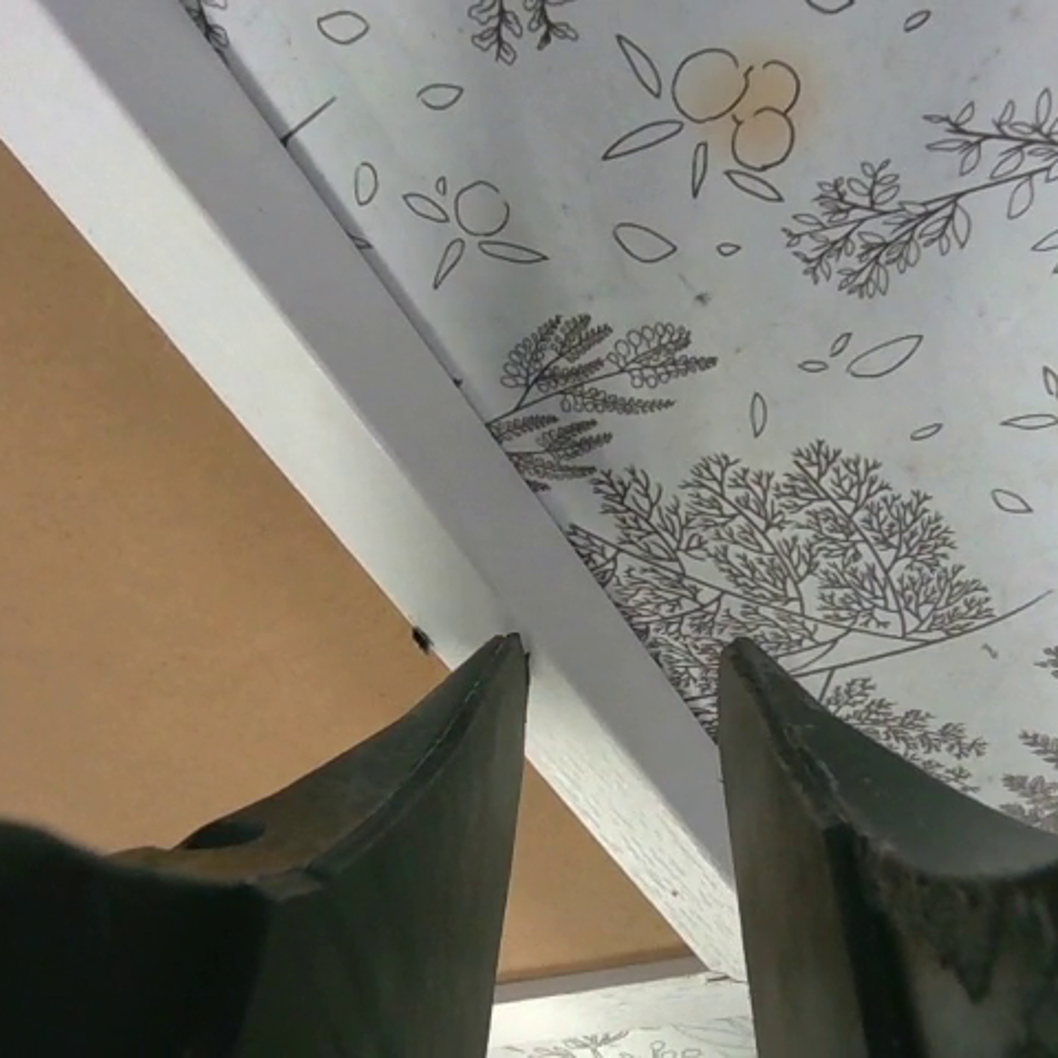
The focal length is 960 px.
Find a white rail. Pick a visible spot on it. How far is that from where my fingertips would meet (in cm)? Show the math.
Where the fingertips would meet: pixel (618, 657), depth ≈ 14.9 cm
White rail: pixel (232, 289), depth ≈ 12.7 cm
Ahead = object depth - fingertip depth = 12.7 - 14.9 = -2.2 cm
Right of the fingertips ≈ -5.2 cm
Down from the fingertips ≈ -5.2 cm
Straight-line distance = sqrt(ahead^2 + right^2 + down^2) = sqrt((-2.2)^2 + (-5.2)^2 + (-5.2)^2) = 7.7 cm
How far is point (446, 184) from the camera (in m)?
0.137
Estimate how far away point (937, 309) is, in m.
0.134
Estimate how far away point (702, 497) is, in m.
0.160
